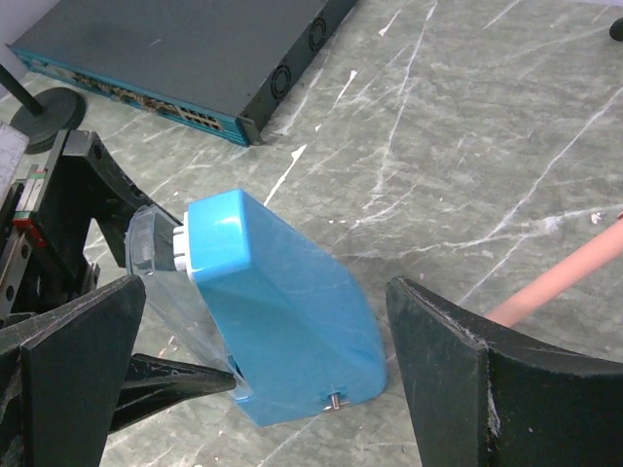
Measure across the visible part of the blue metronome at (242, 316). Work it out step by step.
Actual size ≈ 8.4 cm
Opposite edges: (197, 357), (320, 248)
Apparent size = √((320 − 197)² + (357 − 248)²) = 164 px
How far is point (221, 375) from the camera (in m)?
0.222
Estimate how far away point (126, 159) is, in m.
0.501
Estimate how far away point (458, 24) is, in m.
0.468
